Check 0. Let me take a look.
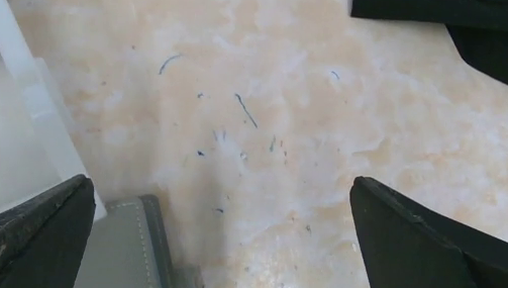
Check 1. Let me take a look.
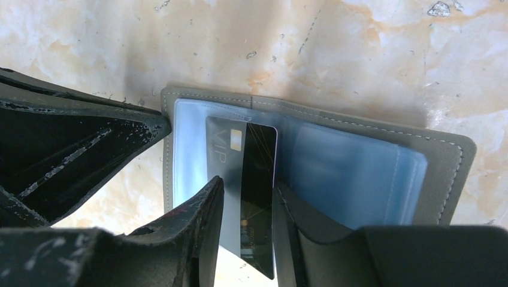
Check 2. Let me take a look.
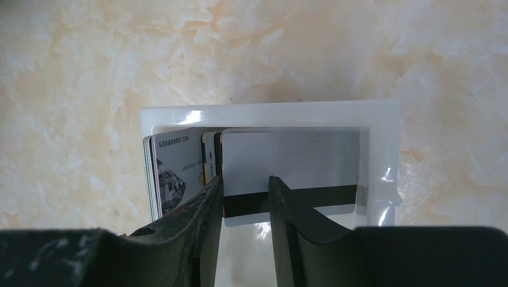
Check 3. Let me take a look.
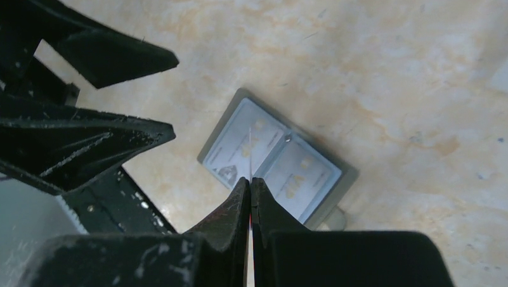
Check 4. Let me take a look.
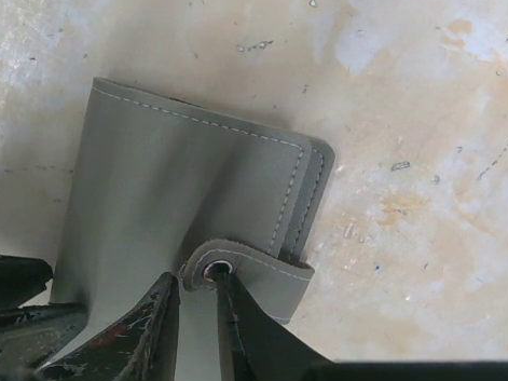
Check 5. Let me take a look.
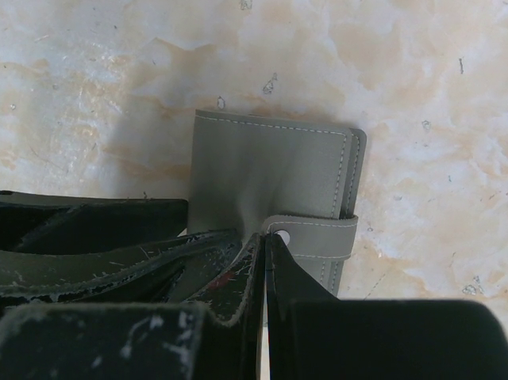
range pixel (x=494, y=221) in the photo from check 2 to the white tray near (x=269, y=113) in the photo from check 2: 15.8 centimeters
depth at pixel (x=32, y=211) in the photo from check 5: 12.0 centimeters
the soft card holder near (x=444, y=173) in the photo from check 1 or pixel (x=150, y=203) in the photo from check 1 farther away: pixel (x=150, y=203) in the photo from check 1
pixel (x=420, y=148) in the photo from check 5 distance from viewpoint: 16.5 centimeters
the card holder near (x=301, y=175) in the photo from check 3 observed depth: 27.3 centimeters
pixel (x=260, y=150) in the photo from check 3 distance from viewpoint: 29.5 centimeters
